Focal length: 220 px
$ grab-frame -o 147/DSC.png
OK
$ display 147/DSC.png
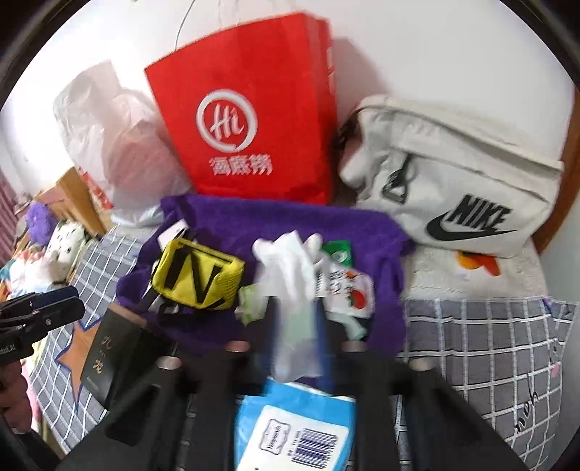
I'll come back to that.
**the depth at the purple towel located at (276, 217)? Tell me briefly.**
About 0.308 metres from the camera.

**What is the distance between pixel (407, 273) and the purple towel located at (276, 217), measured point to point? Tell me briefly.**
Approximately 0.189 metres.

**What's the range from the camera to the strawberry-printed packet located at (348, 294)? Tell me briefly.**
Close to 0.215 metres.

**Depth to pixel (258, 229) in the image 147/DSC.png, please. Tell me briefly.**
Roughly 0.315 metres from the viewpoint.

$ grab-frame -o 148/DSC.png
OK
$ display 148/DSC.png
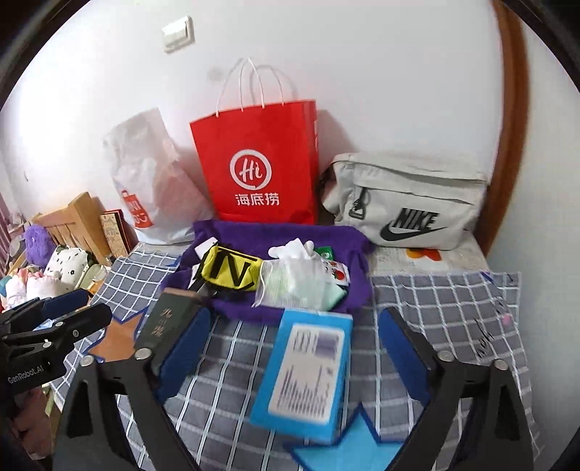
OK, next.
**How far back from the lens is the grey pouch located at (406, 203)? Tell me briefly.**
It's roughly 0.369 metres from the lens.

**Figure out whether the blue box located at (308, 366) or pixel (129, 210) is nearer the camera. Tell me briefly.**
The blue box located at (308, 366) is nearer.

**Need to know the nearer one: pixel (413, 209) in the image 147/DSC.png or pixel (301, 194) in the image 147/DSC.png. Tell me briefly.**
Pixel (413, 209) in the image 147/DSC.png is nearer the lens.

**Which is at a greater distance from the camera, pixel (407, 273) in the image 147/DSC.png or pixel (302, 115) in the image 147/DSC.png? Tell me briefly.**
My answer is pixel (407, 273) in the image 147/DSC.png.

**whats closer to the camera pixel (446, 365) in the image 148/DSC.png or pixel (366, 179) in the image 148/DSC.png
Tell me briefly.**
Going with pixel (446, 365) in the image 148/DSC.png.

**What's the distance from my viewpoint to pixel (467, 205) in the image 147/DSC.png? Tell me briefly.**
Maybe 0.198 metres.

